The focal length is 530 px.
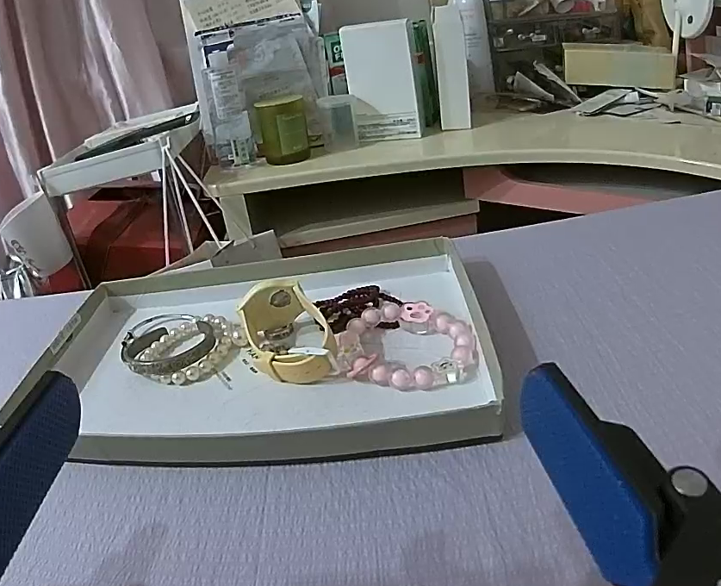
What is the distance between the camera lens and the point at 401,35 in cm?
72.9

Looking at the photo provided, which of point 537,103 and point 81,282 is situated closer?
point 81,282

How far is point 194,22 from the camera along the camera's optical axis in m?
0.778

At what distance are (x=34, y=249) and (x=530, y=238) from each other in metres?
0.648

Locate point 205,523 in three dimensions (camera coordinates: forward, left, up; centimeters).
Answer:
(23.5, 7.2, -11.5)

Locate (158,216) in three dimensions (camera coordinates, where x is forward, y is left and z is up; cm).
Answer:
(83.4, 33.6, 12.3)

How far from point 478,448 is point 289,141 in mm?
608

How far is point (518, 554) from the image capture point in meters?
0.200

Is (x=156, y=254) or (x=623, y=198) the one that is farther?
(x=156, y=254)

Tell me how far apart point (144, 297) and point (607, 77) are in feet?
2.779

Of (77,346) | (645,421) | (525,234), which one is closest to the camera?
(645,421)

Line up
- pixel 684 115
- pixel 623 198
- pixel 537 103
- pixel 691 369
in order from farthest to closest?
pixel 537 103, pixel 684 115, pixel 623 198, pixel 691 369

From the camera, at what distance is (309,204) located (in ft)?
2.737

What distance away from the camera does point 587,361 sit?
0.296 metres

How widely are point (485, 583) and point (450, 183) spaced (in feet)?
2.349

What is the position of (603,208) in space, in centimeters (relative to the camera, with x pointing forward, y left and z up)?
(67.1, -33.6, 10.5)

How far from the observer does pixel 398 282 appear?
1.335 feet

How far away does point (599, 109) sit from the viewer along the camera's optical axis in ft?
2.598

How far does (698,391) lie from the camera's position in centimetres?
25.1

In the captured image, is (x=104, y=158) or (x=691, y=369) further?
(x=104, y=158)

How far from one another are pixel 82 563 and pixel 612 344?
0.318 m

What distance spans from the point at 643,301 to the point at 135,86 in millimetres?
990

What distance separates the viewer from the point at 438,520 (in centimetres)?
22.3
